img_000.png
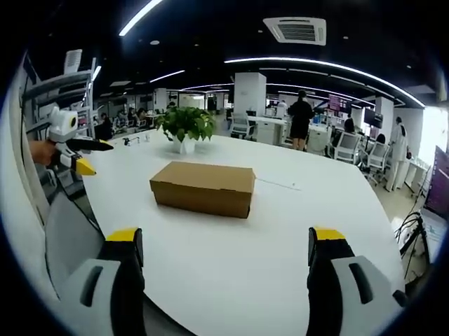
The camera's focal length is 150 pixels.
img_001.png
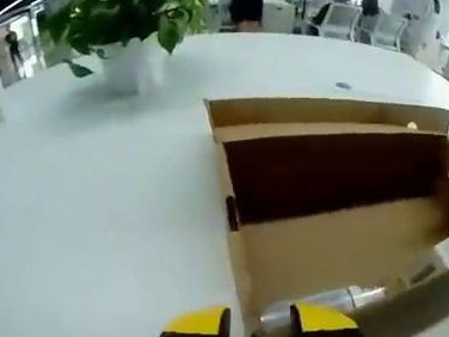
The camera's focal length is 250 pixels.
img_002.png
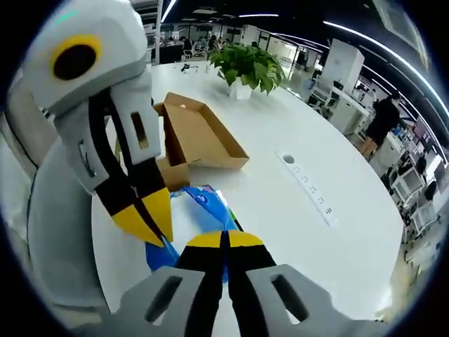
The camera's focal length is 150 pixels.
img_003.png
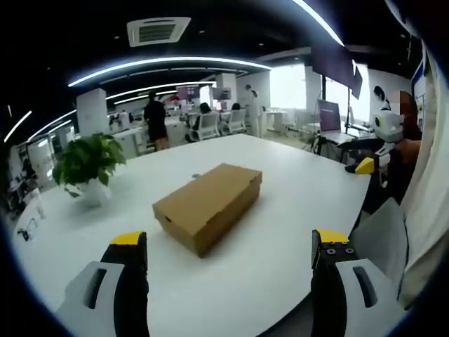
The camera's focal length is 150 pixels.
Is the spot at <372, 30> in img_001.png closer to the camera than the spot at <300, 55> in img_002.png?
Yes.

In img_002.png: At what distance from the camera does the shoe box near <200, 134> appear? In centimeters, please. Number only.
40

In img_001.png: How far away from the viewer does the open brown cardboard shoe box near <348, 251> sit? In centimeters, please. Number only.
22

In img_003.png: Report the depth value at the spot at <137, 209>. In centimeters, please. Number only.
44

